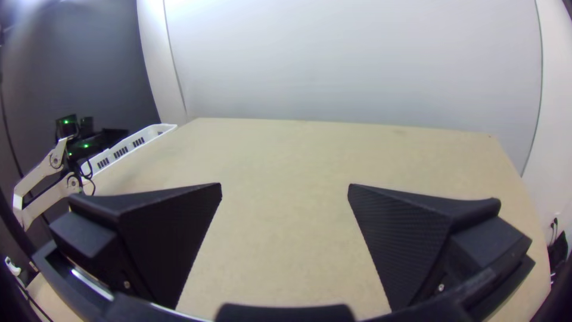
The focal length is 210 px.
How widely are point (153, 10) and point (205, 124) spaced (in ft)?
3.685

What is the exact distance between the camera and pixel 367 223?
0.083 meters

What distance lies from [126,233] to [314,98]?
29.58 inches

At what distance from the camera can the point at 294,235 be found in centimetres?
26.3

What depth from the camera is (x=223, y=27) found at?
83.0 centimetres

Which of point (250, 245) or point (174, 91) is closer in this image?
point (250, 245)

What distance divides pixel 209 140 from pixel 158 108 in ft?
4.203

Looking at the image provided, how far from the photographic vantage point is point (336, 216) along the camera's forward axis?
0.280m

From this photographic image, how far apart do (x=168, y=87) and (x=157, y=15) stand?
56.9 cm

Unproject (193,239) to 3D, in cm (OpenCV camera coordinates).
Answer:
(-3.9, 4.3, 7.1)

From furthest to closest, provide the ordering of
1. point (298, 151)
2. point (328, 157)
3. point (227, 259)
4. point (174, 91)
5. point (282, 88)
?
point (174, 91) > point (282, 88) > point (298, 151) > point (328, 157) > point (227, 259)

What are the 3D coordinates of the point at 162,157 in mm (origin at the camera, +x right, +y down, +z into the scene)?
(-418, 68, 598)

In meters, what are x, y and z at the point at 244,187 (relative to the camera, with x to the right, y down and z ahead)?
(-0.082, 0.099, 0.386)

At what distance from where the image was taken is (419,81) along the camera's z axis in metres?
0.525

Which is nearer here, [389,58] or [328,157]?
[328,157]

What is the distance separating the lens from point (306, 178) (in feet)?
1.254

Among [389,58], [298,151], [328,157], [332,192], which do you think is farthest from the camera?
[389,58]

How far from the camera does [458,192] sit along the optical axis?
0.242 m

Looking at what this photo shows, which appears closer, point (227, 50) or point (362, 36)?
point (362, 36)

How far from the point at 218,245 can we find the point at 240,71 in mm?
781

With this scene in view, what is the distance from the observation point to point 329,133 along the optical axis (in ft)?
1.789

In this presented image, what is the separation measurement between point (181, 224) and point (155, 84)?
1790 mm

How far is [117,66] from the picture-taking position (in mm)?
1182
